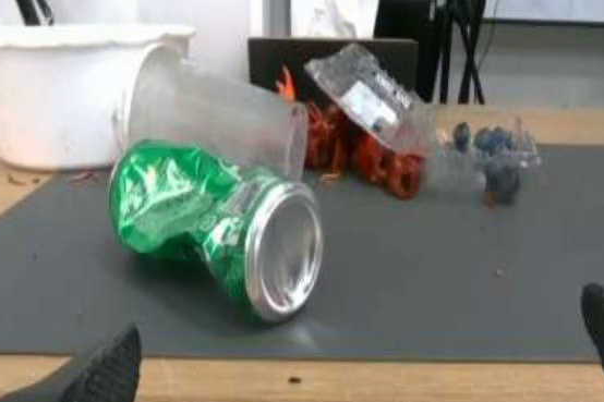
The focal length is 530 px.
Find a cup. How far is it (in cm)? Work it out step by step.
Pixel: (212, 111)
Opposite edges: (129, 99), (306, 123)
Apparent size = √((306 − 129)² + (123 − 99)²) = 179 px
Real size ≈ 14.3 cm
Depth = focal length × real size ÷ apparent size = 530 × 14.3 ÷ 179 = 42.3 cm
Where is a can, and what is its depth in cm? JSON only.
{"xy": [221, 226], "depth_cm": 26.5}
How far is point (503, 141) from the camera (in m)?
0.531
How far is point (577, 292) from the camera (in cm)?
30.9
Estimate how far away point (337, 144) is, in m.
0.508
